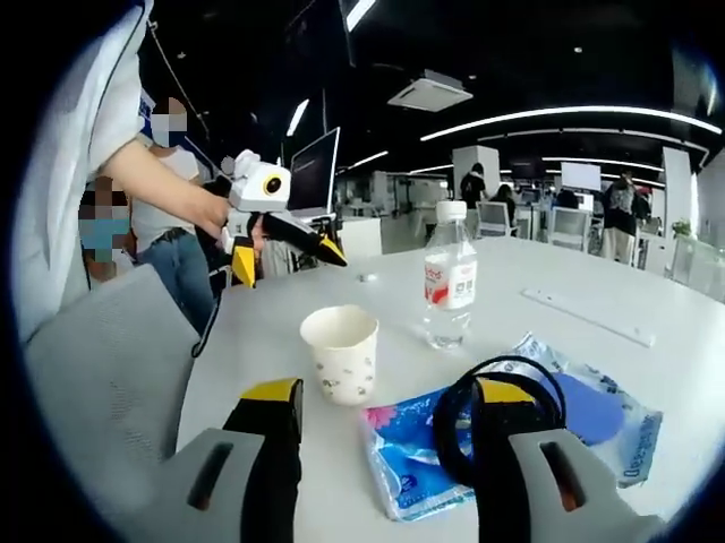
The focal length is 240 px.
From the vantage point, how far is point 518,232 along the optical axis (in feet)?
9.525

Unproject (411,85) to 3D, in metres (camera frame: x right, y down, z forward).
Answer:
(0.384, -2.458, 2.308)

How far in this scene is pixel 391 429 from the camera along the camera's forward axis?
15.9cm

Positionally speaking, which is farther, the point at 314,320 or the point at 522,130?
the point at 522,130

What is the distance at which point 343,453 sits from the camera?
150 millimetres

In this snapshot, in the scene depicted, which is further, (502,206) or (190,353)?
(502,206)

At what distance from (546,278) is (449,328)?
0.383 metres

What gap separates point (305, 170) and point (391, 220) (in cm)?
454.5

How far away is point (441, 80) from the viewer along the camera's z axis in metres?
2.219

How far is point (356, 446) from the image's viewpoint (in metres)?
0.157

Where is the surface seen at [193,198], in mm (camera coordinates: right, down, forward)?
(-274, -115, 252)

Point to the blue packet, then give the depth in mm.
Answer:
[425,458], 129 mm

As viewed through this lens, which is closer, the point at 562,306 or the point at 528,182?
the point at 562,306

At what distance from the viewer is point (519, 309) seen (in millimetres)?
354

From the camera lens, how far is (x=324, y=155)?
0.582 meters

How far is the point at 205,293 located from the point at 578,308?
1.285 meters

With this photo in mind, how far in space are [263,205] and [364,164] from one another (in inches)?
211.06

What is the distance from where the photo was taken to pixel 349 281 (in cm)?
55.0

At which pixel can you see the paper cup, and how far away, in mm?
(340, 353), 167 mm
